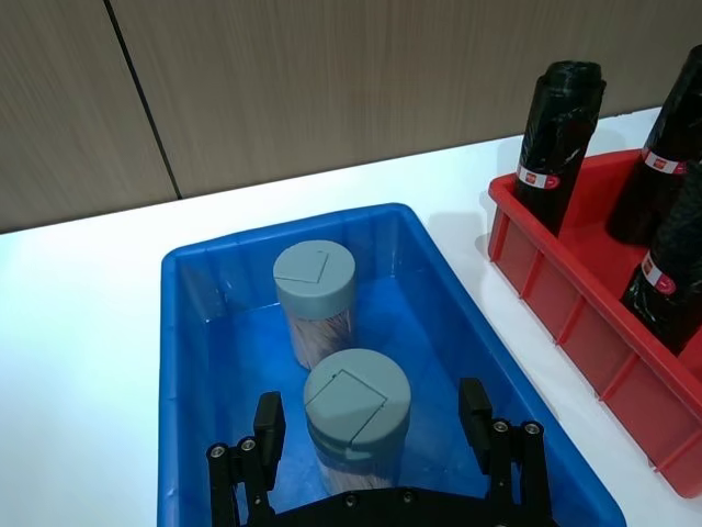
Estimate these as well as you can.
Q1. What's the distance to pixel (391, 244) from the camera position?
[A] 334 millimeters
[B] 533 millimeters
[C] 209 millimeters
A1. A

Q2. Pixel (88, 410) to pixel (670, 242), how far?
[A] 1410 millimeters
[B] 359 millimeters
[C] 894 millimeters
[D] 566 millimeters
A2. B

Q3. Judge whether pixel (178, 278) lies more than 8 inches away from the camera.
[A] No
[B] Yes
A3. B

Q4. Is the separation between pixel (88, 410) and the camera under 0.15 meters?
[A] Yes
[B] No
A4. B

